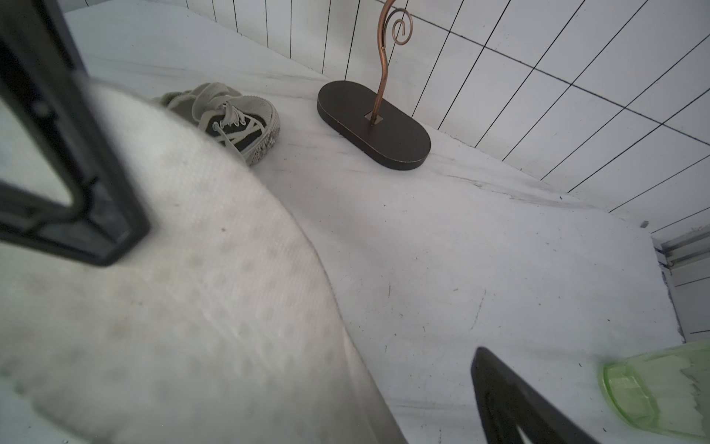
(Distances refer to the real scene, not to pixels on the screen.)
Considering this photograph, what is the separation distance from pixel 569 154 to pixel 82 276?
0.586 m

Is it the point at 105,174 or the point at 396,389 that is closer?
the point at 105,174

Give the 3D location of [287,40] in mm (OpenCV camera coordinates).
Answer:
(-118, -341, 504)

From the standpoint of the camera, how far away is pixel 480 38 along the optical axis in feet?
1.242

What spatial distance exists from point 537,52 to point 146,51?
0.639 meters

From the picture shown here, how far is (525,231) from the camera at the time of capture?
0.399 meters

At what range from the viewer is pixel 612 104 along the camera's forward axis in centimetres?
36.1

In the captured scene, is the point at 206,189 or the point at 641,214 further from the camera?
the point at 641,214

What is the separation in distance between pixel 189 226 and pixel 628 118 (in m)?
0.560

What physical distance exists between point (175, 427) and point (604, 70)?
0.547 metres

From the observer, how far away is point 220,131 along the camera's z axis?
0.276 m

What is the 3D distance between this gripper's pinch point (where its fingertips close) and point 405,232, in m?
0.267

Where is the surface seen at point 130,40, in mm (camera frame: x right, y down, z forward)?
(-390, -306, 450)

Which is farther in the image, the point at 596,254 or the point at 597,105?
the point at 596,254

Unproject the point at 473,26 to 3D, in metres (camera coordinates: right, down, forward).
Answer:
(0.192, -0.274, 0.373)

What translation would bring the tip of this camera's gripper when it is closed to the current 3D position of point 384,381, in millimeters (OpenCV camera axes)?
(37, 96, 149)

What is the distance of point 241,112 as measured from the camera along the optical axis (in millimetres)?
325

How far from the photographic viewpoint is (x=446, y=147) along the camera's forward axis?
0.474 metres

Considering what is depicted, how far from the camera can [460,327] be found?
0.289 meters

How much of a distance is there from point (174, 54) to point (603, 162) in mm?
763

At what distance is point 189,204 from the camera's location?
75 mm

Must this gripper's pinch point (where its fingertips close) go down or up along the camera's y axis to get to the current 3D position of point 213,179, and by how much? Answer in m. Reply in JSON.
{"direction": "up", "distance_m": 0.063}

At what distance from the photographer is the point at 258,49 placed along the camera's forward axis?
522 mm

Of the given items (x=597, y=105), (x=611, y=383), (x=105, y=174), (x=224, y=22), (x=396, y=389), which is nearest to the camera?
(x=105, y=174)

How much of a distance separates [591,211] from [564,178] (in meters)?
0.087

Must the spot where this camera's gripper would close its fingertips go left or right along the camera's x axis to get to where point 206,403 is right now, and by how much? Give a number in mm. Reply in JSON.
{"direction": "left", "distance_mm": 39}

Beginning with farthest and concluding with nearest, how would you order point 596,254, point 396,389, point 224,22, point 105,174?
point 224,22, point 596,254, point 396,389, point 105,174
